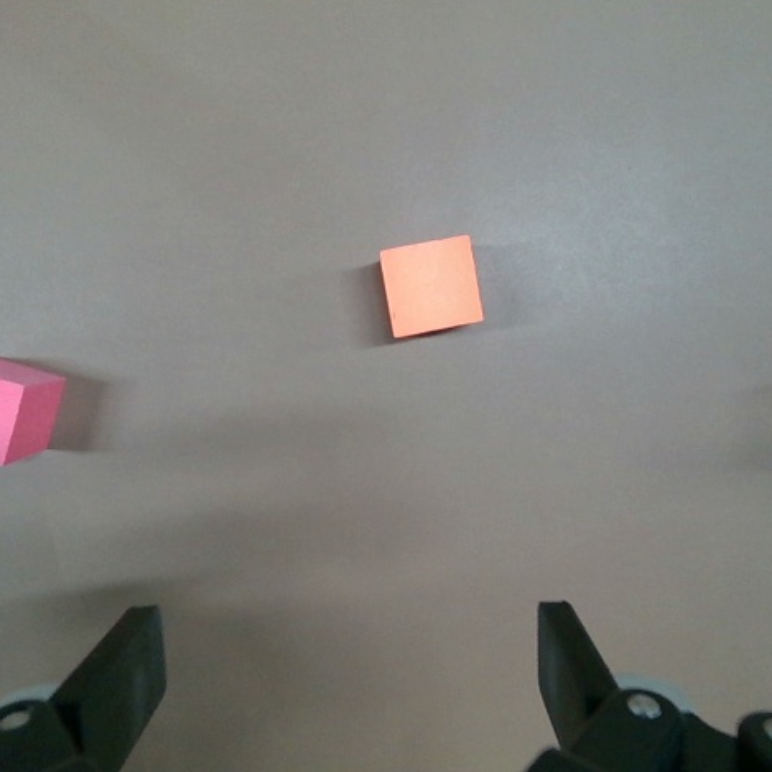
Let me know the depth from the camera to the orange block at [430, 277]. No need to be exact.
In camera coordinates, the orange block at [430, 277] has a depth of 43 cm.

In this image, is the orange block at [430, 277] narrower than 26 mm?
nope

